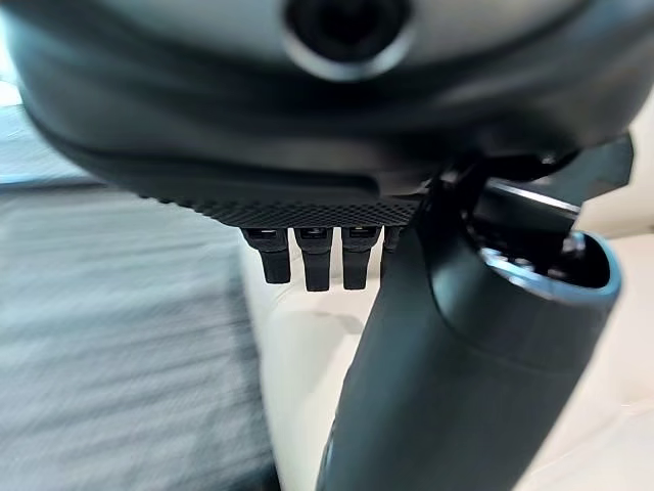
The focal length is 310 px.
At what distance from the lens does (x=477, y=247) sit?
2.17 inches

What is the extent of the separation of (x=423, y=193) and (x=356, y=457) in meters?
0.073

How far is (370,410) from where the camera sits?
77 mm

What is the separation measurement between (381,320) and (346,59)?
0.178 feet

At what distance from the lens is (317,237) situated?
139 mm

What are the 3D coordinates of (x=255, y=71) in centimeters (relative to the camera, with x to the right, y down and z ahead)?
(-1.3, -2.7, 4.6)

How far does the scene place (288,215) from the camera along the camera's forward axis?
0.308ft

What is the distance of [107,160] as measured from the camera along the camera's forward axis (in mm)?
60

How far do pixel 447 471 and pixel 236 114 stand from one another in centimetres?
8.7

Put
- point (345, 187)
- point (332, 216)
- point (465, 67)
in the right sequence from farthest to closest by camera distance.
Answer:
point (332, 216), point (345, 187), point (465, 67)

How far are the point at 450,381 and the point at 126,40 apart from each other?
77 mm

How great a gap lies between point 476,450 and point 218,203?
82 mm

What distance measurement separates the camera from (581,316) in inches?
2.07

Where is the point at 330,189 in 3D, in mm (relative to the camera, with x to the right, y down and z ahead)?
(-2, -14, 66)

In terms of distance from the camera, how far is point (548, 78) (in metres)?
0.045

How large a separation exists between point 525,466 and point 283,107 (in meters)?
0.092

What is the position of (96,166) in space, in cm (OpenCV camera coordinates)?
(-5.0, -1.8, 6.3)

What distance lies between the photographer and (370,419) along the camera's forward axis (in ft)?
0.254

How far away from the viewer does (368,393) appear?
0.078 metres

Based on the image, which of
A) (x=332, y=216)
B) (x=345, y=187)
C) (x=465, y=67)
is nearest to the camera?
(x=465, y=67)

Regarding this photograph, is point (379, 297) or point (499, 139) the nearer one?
point (499, 139)
